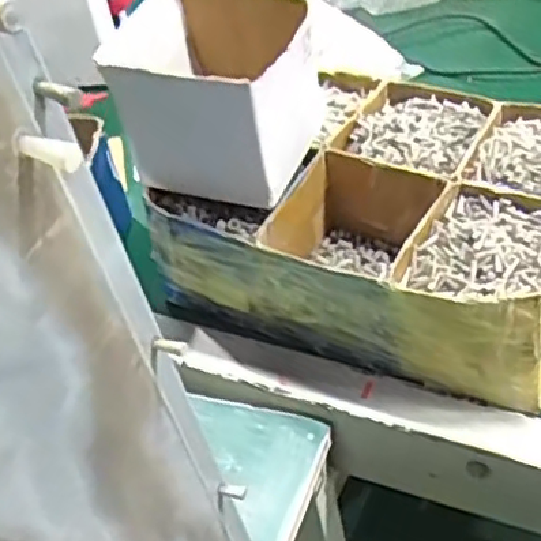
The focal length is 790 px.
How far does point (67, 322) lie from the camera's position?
29.7 cm

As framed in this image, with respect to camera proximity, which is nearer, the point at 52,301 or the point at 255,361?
the point at 52,301

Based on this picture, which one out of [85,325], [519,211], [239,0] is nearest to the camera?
[85,325]

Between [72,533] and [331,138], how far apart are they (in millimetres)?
516

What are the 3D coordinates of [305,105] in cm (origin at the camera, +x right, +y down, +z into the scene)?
(3.0, -13.2, 65.5)

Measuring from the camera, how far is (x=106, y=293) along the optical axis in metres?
0.314

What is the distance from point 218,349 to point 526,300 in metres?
0.287

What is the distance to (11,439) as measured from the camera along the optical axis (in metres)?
0.280

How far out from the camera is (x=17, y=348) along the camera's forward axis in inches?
10.85

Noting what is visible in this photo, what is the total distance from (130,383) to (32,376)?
2.38 inches

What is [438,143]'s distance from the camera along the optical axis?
71.3cm

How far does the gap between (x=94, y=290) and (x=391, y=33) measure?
88.9 cm

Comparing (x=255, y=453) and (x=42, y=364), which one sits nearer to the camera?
(x=42, y=364)

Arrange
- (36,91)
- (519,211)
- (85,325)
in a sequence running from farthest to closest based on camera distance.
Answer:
(519,211)
(85,325)
(36,91)

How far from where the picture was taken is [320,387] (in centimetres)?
66.4

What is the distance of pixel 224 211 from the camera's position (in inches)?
27.69

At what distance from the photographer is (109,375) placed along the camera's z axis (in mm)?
326

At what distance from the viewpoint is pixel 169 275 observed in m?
0.736

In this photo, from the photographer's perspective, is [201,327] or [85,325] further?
[201,327]

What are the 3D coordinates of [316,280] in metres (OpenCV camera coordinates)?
(0.037, 0.008, 0.621)

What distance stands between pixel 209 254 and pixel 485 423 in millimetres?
267

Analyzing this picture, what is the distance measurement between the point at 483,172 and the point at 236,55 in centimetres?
22.8

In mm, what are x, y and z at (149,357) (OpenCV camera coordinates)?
(-51, 38, 348)
